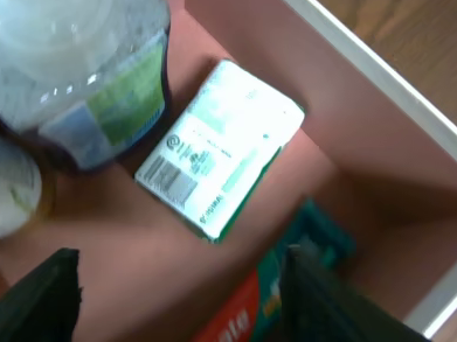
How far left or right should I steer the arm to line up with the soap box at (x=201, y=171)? Probably 0.016 m right.
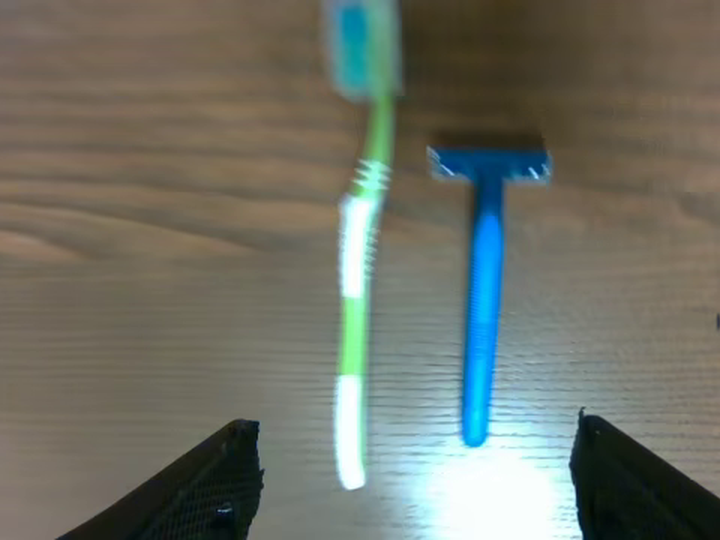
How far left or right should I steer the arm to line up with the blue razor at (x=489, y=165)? Probably 0.030 m right.
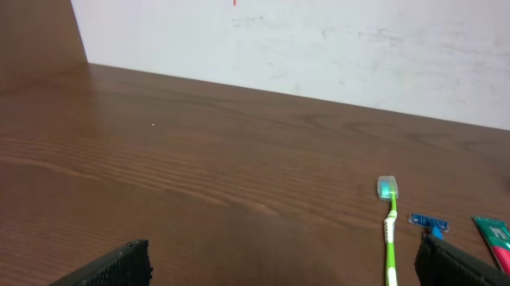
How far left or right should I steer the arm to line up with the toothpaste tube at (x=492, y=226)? Probably 0.247 m right.
